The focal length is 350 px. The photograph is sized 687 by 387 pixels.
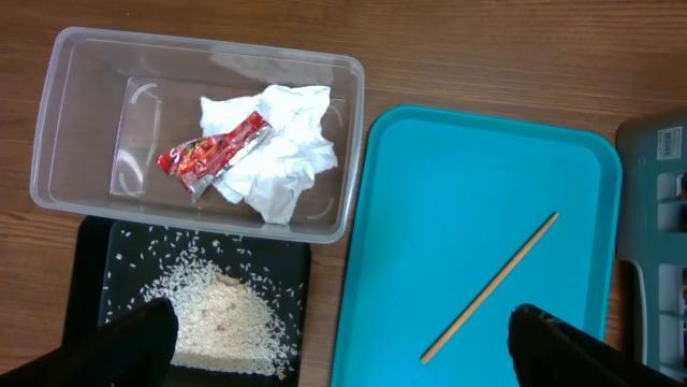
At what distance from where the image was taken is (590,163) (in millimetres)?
425

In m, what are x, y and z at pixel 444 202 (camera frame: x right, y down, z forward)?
(0.122, 0.010, 0.426)

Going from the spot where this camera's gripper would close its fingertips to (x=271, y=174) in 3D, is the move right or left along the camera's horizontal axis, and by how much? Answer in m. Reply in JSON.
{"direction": "left", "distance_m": 0.086}

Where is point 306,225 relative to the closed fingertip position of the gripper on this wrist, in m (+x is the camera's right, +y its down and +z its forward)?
(-0.045, 0.003, 0.326)

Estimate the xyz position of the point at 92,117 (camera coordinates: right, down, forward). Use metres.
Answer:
(-0.291, -0.089, 0.399)

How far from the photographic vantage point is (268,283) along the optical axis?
0.42m

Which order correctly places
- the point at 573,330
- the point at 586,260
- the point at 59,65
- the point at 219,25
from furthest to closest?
the point at 219,25
the point at 586,260
the point at 59,65
the point at 573,330

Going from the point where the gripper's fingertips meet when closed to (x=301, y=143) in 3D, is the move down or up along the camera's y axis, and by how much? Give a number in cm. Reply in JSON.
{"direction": "up", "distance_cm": 9.5}

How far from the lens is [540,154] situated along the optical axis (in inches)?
16.83

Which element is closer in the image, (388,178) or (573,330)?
(573,330)

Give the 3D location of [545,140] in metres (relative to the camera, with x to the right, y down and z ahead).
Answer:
(0.248, -0.067, 0.428)

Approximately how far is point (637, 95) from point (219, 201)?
21.22 inches

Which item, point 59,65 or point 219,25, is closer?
point 59,65

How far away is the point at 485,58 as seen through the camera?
17.31 inches

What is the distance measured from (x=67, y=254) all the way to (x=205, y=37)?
1.076 feet

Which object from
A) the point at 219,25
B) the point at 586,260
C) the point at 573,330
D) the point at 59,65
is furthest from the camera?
the point at 219,25

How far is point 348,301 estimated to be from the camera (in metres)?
0.42

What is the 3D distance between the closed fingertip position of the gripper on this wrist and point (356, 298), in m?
0.34

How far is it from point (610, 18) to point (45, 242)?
0.77 m

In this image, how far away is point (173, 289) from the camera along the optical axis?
1.399 feet

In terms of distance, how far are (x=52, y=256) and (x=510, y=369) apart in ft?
1.91

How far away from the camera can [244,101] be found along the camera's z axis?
431 millimetres

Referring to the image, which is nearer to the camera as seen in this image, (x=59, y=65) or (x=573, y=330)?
(x=573, y=330)

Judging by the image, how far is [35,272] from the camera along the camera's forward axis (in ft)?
1.43

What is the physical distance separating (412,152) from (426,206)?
0.228 feet

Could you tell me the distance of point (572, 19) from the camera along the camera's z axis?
1.444ft

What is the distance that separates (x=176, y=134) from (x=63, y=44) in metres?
0.14
